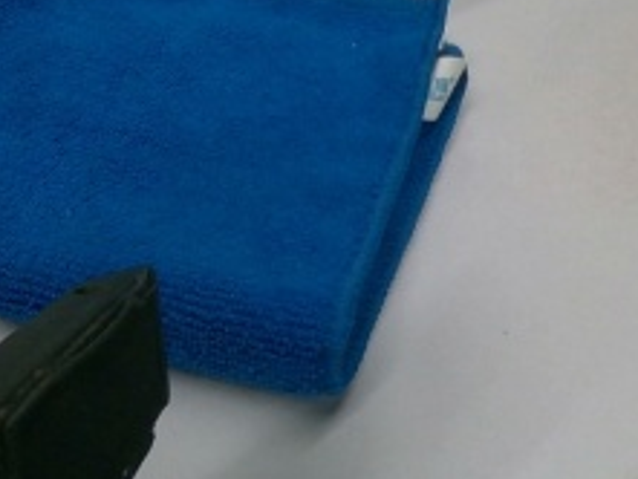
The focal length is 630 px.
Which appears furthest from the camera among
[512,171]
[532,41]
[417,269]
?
[532,41]

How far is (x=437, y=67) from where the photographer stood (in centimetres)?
20.5

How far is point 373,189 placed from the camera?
169 millimetres

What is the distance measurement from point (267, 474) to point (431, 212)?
0.091 m

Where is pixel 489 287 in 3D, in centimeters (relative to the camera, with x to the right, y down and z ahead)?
(4.9, 1.4, 17.4)

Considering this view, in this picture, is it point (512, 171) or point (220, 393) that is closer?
point (220, 393)

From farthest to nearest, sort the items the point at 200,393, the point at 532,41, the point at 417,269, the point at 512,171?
1. the point at 532,41
2. the point at 512,171
3. the point at 417,269
4. the point at 200,393

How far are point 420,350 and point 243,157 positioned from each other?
0.237 ft

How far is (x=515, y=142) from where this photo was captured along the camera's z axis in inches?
8.31

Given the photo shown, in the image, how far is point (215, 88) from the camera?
197 mm

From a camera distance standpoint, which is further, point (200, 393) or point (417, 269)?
point (417, 269)

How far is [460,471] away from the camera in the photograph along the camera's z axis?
0.466ft

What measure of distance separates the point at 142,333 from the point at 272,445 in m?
0.069

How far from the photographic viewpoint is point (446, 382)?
156mm

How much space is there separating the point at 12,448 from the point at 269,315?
8.2 centimetres

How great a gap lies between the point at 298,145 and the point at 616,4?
0.183m

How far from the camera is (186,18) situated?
8.53 inches

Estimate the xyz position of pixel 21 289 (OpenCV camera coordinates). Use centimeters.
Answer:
(-6.9, 1.2, 15.2)

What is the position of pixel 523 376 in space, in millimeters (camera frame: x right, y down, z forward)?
(53, 36, 158)

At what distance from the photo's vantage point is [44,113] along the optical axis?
0.187m

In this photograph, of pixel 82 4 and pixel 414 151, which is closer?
pixel 414 151

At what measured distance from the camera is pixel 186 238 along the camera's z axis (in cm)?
15.8
